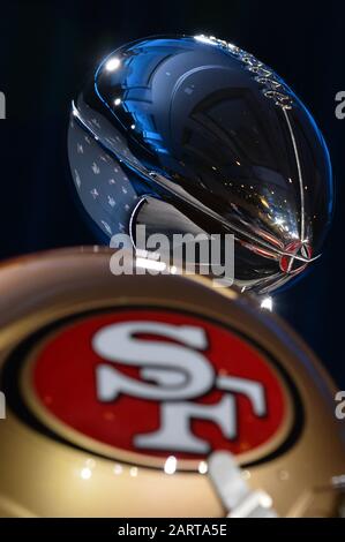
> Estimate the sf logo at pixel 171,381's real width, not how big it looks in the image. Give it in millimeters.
approximately 84 mm
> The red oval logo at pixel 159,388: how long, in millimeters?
approximately 130 mm
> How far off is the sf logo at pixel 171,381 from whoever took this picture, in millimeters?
approximately 701 mm
